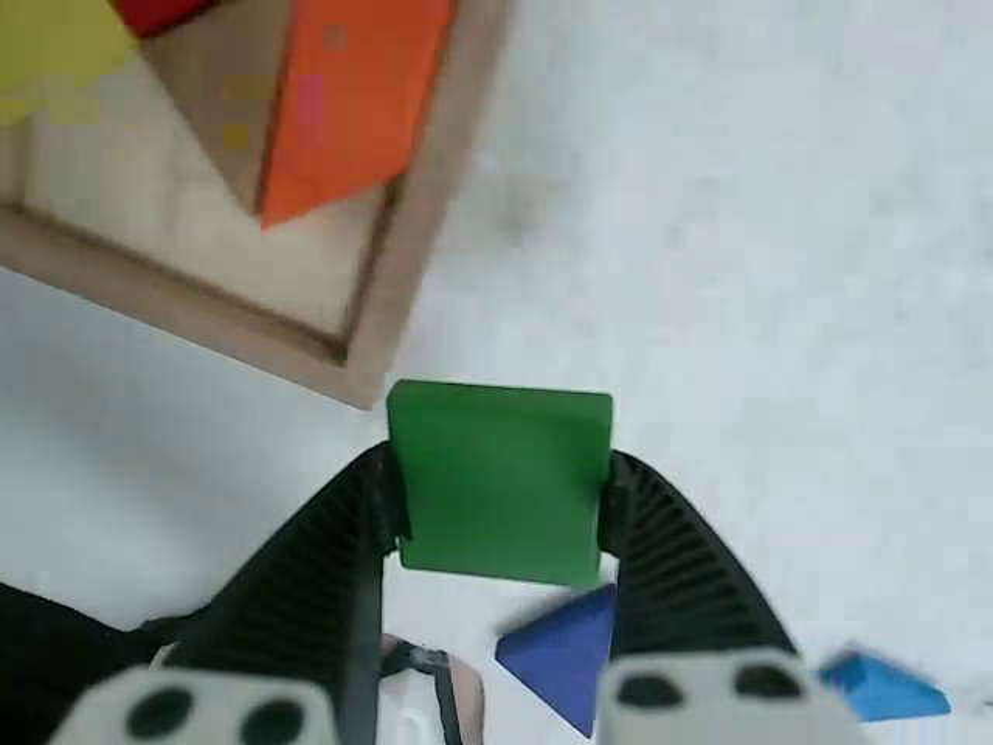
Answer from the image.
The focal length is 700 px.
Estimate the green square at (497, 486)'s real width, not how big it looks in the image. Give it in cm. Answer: 3.6 cm
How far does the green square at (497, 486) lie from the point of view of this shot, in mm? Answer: 124 mm
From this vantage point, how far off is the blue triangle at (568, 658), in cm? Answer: 22.5 cm
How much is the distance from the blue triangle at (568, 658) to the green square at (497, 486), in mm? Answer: 126 mm
